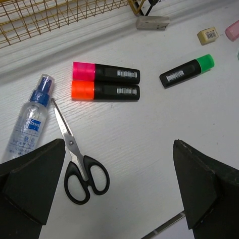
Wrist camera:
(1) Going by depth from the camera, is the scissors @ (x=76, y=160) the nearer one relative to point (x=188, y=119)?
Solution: Yes.
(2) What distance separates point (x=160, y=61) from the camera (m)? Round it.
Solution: 0.34 meters.
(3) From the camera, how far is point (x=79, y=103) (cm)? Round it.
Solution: 30 centimeters.
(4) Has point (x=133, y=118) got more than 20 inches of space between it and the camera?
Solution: No.
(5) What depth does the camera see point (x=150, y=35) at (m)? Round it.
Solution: 0.34 meters.
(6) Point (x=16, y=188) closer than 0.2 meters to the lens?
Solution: Yes.
